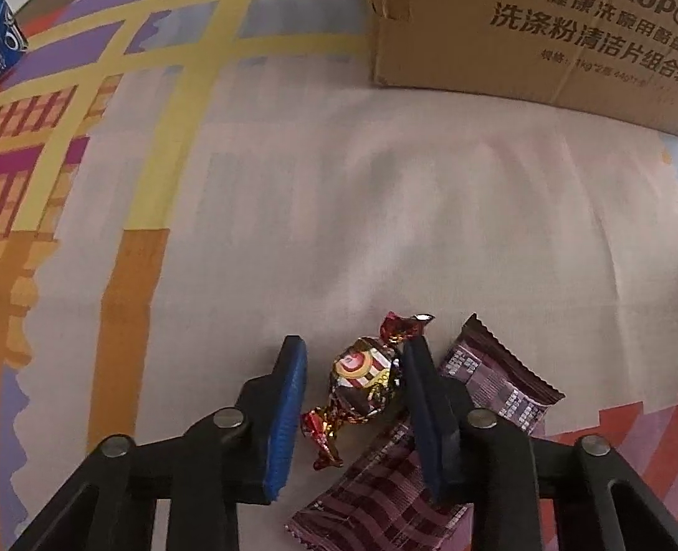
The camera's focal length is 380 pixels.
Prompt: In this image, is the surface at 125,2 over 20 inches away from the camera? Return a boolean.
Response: False

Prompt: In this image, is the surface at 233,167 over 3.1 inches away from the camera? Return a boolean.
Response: True

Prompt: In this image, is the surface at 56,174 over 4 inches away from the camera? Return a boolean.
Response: True

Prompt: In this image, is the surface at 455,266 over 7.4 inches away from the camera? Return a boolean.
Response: False

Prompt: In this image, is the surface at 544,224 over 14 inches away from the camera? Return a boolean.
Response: False

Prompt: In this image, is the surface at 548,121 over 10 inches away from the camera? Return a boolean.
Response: False

